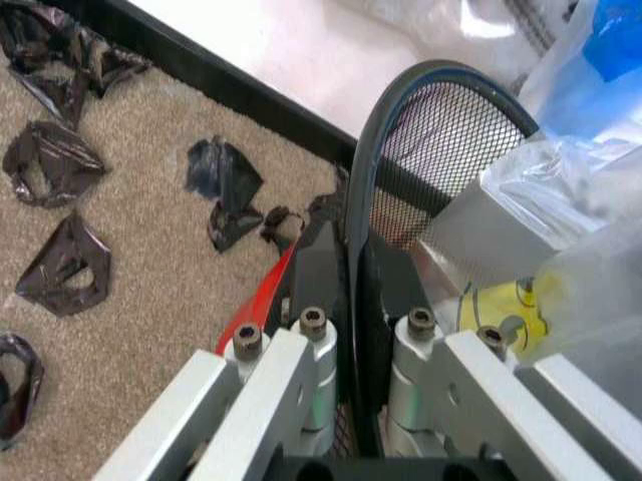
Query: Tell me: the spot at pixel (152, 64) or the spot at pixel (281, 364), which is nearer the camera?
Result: The spot at pixel (281, 364) is closest.
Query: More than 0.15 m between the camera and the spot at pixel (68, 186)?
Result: yes
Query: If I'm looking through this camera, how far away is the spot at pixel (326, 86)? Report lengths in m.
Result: It's 0.384 m away.
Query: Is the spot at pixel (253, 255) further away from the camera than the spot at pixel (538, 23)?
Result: yes
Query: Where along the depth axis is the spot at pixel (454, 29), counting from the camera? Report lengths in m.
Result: 0.291 m or so.
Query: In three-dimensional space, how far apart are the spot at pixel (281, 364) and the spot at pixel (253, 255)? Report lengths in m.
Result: ~0.321 m
